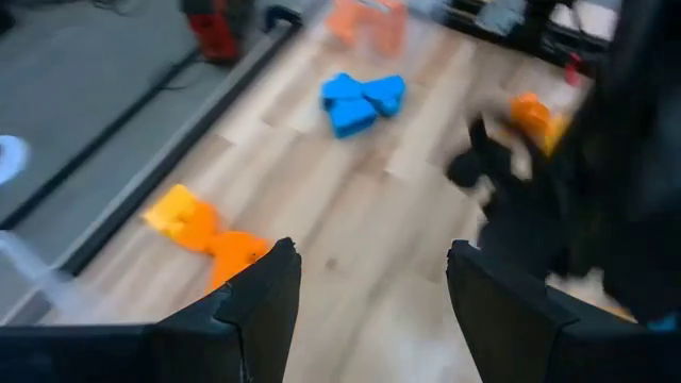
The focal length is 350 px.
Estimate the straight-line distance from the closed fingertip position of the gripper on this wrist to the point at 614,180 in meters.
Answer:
0.138

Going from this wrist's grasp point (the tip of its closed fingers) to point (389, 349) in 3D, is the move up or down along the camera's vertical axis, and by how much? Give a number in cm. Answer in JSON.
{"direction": "down", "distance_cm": 15.9}

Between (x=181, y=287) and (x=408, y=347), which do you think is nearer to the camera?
(x=408, y=347)

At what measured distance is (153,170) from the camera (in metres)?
0.499

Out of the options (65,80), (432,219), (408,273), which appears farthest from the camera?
(65,80)

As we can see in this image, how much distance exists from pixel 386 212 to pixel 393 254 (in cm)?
6.0

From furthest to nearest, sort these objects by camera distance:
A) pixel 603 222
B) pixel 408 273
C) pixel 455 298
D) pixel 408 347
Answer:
pixel 408 273 > pixel 408 347 > pixel 603 222 > pixel 455 298

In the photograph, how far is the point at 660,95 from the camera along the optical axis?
0.506ft

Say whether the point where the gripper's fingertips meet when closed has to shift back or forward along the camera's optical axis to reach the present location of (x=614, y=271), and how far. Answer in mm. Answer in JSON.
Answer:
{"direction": "forward", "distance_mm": 66}

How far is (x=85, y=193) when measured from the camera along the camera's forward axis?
58.33 inches

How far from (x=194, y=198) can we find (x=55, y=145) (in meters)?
1.638

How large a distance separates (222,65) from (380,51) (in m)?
1.414

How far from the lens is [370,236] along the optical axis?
0.457 meters

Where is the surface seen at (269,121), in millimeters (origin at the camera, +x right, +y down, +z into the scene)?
(-117, -116, 548)

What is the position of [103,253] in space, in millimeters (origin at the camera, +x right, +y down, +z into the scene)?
(-323, 79, 460)

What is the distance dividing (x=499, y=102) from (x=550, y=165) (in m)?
0.355

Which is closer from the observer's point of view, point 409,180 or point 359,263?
point 359,263

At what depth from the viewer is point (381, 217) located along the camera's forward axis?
0.468 meters

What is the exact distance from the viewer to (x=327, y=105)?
539mm

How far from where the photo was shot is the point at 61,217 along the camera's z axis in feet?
4.708

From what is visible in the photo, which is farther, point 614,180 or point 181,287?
point 181,287

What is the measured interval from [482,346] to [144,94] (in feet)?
6.582

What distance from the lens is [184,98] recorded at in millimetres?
1686

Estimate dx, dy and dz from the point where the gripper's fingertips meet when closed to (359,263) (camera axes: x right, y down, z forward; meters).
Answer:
(0.010, 0.069, 0.332)

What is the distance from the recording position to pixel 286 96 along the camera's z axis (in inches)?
22.40

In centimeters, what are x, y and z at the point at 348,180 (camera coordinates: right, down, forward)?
(0.7, -2.1, 49.6)

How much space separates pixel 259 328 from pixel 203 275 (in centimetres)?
41.6
